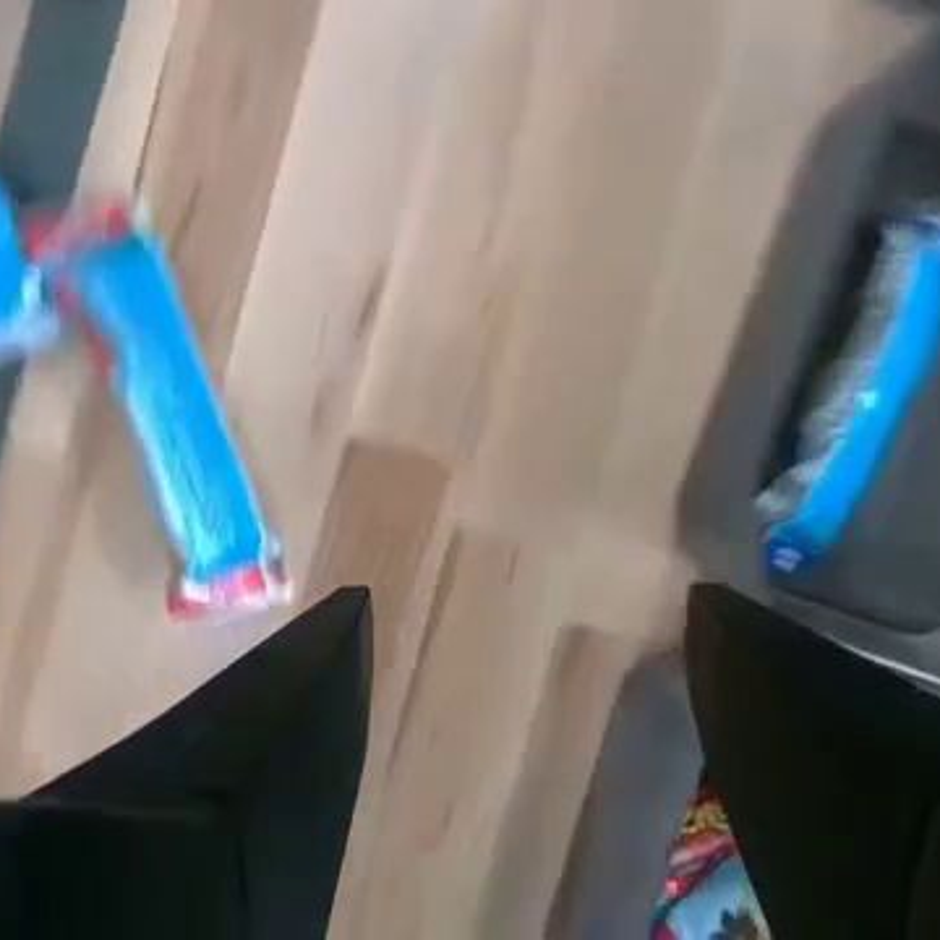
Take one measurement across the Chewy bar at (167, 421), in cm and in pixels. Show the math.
Physical size ≈ 13.0 cm
Endpoints: (94, 224), (236, 608)
Size in the image = sqrt((236 - 94)^2 + (608 - 224)^2) = 409 px
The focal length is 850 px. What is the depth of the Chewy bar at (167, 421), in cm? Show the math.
Distance = focal length * physical size / size in the image = 850 * 13.0 / 409 = 27.0 cm
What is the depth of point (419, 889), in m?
0.302
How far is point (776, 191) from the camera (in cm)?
30.5
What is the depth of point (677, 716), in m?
0.267
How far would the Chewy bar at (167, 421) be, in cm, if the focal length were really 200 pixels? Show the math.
Distance = focal length * physical size / size in the image = 200 * 13.0 / 409 = 6.4 cm
